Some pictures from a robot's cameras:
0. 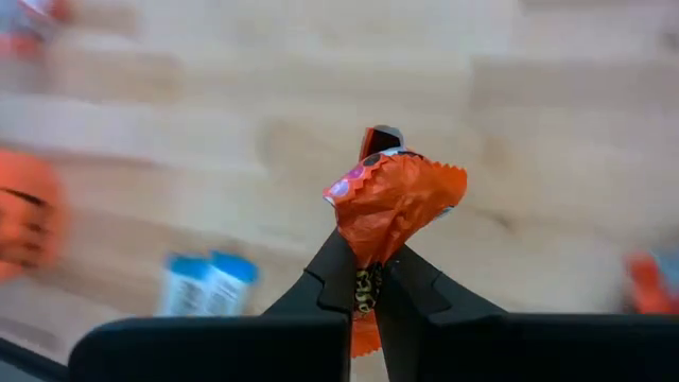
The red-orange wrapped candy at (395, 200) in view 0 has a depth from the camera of 0.08 m.
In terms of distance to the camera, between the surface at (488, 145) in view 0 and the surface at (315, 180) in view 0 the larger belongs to the surface at (315, 180) in view 0.
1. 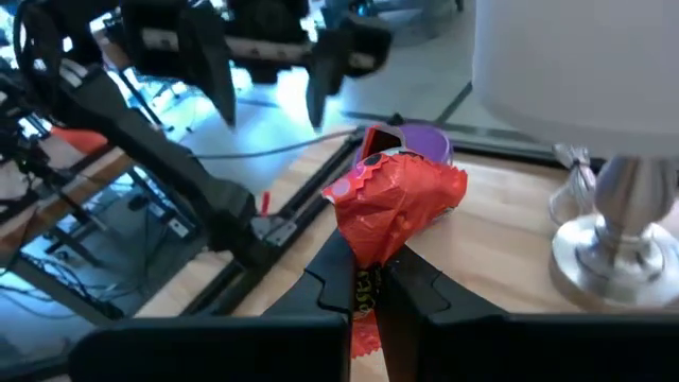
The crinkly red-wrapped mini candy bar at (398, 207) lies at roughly 0.08 m from the camera.
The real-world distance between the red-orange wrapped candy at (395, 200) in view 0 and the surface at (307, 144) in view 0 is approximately 0.16 m.
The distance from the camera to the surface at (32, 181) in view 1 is 1.29 m.
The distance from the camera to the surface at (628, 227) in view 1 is 0.33 m.
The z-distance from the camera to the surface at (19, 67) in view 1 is 0.36 m.
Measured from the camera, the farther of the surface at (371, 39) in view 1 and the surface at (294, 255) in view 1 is the surface at (294, 255) in view 1.
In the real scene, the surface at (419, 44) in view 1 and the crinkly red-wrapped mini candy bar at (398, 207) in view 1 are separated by 3.57 m, point to point.
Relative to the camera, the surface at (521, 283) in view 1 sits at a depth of 0.43 m.
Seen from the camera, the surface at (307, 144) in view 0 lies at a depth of 0.23 m.
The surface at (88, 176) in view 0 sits 0.30 m from the camera.
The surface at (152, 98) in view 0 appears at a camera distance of 0.28 m.
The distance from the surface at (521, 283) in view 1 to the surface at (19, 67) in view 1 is 0.62 m.
